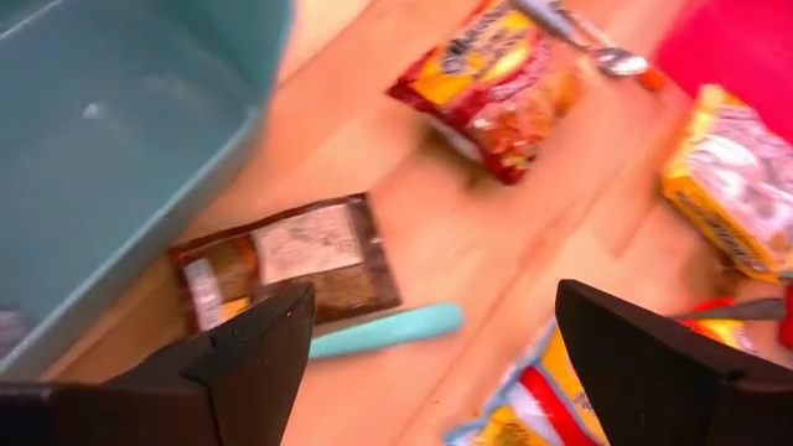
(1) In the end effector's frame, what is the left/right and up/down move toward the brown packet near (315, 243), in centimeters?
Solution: Left: 6.2 cm and down: 3.8 cm
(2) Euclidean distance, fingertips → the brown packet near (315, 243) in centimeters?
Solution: Approx. 15.0 cm
